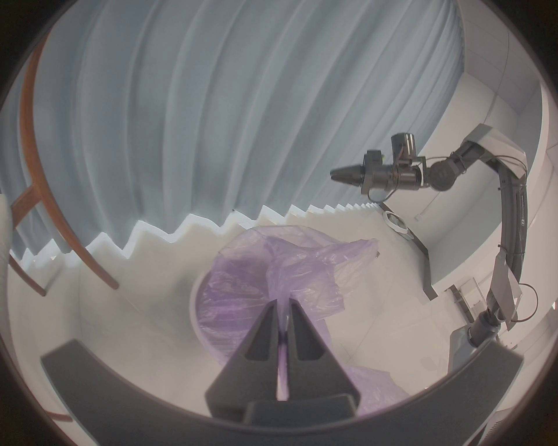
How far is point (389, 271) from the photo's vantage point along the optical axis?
933mm

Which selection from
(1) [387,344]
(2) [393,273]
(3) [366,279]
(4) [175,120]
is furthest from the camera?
(2) [393,273]

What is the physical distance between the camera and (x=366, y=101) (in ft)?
1.71

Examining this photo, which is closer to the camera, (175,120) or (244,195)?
(175,120)

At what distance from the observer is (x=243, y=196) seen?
0.64 m

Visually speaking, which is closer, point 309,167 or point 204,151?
point 204,151

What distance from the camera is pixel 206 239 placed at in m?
0.57

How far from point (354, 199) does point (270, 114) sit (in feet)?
3.93

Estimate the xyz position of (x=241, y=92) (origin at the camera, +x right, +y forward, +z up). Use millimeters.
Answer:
(-95, 302, 336)

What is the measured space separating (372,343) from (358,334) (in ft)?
0.29

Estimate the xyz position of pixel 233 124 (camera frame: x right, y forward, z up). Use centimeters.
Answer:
(-12.5, 36.3, 27.7)

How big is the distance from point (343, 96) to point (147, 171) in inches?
28.24

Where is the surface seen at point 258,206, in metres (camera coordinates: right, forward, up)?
(-0.095, 0.687, 0.077)

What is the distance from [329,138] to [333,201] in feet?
2.12

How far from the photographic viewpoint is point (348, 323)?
20.52 inches

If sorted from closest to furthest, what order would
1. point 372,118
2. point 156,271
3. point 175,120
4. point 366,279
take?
point 175,120 → point 156,271 → point 372,118 → point 366,279

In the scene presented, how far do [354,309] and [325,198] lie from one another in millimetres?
728

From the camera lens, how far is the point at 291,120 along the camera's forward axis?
43.7cm

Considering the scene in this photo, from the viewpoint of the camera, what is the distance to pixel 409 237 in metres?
1.63

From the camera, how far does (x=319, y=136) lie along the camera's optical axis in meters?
0.56

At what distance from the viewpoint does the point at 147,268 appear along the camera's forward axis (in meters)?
0.39

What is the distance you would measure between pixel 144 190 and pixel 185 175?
145 mm
